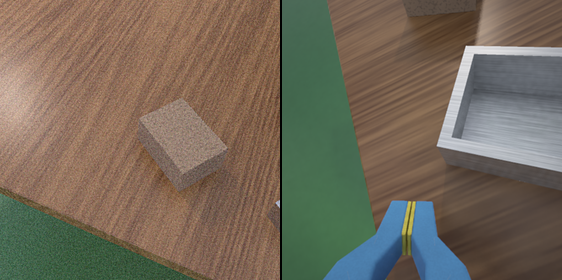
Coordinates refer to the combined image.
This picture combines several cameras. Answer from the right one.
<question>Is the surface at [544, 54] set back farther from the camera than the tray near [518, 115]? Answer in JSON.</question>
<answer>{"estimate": false}</answer>
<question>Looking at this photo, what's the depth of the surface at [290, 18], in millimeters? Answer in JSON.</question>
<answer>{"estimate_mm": 1987}</answer>
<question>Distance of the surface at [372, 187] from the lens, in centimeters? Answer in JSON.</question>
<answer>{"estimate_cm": 13.9}</answer>
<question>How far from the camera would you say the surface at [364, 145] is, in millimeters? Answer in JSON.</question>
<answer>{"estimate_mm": 156}</answer>
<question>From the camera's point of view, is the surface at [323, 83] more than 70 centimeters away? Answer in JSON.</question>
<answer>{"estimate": true}</answer>
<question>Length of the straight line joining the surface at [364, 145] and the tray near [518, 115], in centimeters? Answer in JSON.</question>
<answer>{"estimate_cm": 12.4}</answer>
